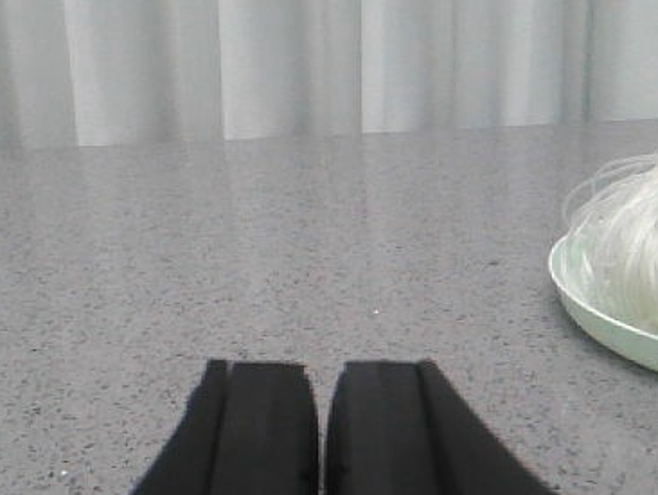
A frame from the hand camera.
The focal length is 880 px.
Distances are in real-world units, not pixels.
[INFO] point-to-point distance the spot at pixel (337, 456)–the spot at pixel (344, 225): 17.7 inches
[INFO] straight-line distance the spot at pixel (121, 285) to the spot at pixel (45, 146): 15.2 inches
[INFO] straight-line distance the spot at pixel (542, 305) to the spot at pixel (457, 427): 13.2 inches
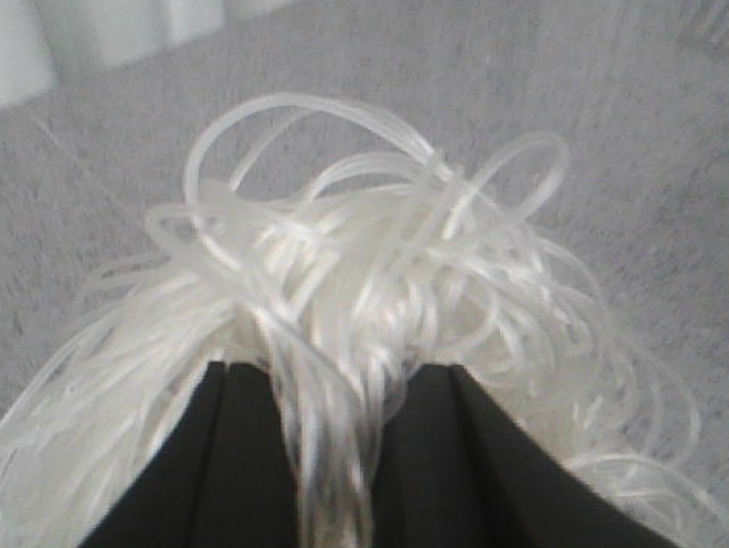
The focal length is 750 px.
[INFO] point-to-point distance the spot at pixel (394, 54)–the spot at pixel (32, 54): 9.4 inches
[INFO] straight-line distance the spot at pixel (377, 396) to the spot at pixel (502, 306): 1.2 inches
[INFO] straight-line distance the spot at pixel (209, 154) to the spot at pixel (183, 17): 5.9 inches
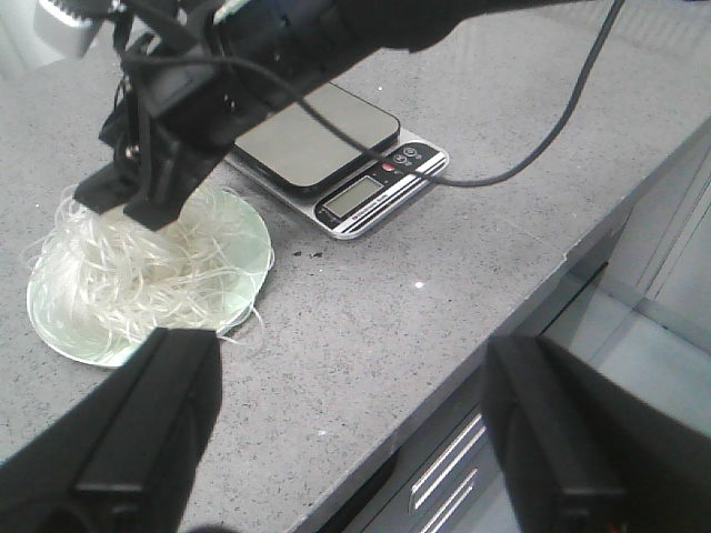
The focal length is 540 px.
[INFO] point-to-point distance the spot at pixel (687, 28)–the spot at pixel (263, 415): 27.5 inches
[INFO] straight-line distance the spot at pixel (417, 169) to the spot at pixel (644, 371): 38.6 inches
[INFO] straight-line distance the spot at pixel (671, 54) to the spot at pixel (573, 459): 28.0 inches
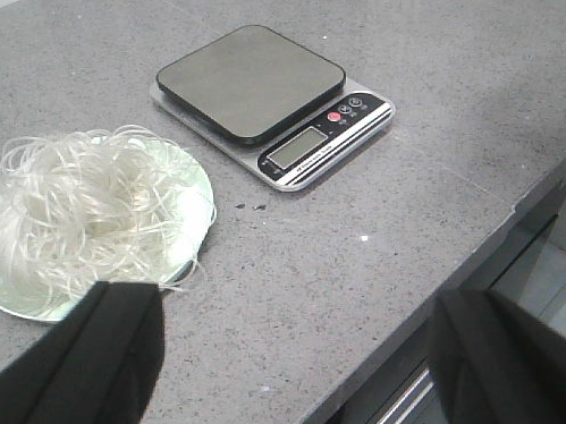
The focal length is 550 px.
[INFO] point-to-point distance the spot at pixel (534, 91)–the spot at pixel (422, 47): 5.0 inches
[INFO] straight-line distance the spot at pixel (228, 39) to the spot at pixel (378, 50): 6.4 inches
[INFO] straight-line distance the spot at pixel (149, 350) to the spot at pixel (389, 261): 12.8 inches
